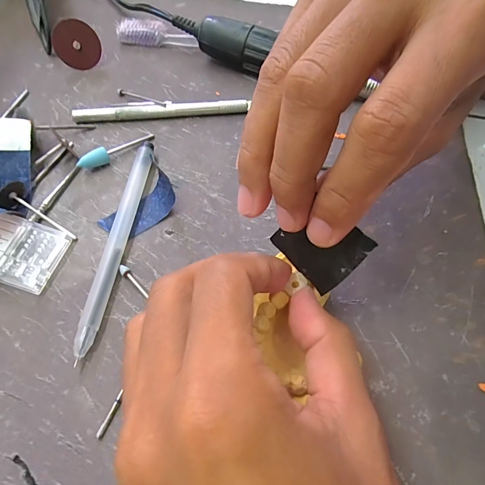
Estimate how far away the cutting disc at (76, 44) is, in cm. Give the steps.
Opposite edges: (76, 18), (76, 69)
Physical size across the view ≈ 3.7 cm
Apparent size = 69 - 18 = 51 px
Focal length ≈ 350 px
Depth = focal length * physical size / apparent size = 350 * 3.7 / 51 = 25.4 cm
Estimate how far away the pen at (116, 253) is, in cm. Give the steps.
Opposite edges: (151, 143), (75, 366)
Physical size across the view ≈ 12.4 cm
Apparent size = sqrt((151 - 75)^2 + (366 - 143)^2) = 236 px
Depth = focal length * physical size / apparent size = 350 * 12.4 / 236 = 18.4 cm
